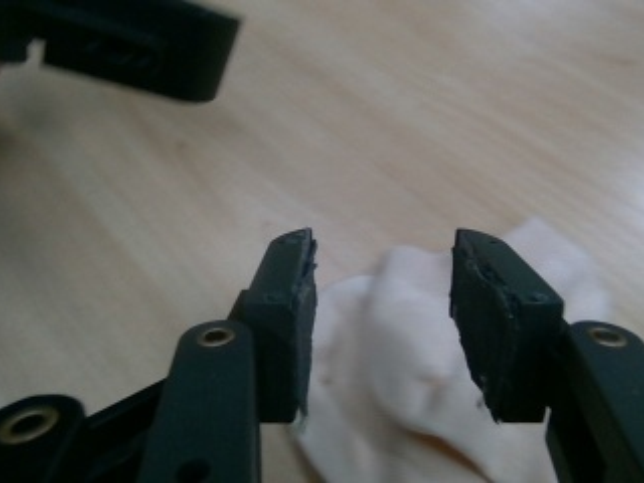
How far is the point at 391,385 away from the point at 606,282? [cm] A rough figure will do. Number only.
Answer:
10
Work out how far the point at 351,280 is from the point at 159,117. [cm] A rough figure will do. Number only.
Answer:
12
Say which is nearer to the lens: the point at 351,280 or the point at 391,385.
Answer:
point at 391,385
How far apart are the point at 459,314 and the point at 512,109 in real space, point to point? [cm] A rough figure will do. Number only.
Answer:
16
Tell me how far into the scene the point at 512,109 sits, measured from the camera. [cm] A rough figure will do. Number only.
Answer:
22
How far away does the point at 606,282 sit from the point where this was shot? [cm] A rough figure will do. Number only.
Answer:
17
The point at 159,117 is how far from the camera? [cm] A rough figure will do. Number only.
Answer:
21
